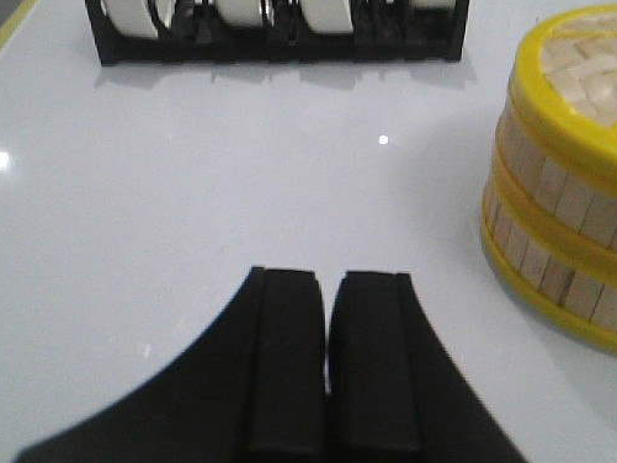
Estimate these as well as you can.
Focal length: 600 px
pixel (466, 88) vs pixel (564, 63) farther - Pixel (466, 88)
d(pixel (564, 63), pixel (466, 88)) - 26.0 centimetres
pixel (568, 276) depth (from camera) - 38.5 centimetres
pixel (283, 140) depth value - 57.1 centimetres
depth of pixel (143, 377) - 39.5 centimetres
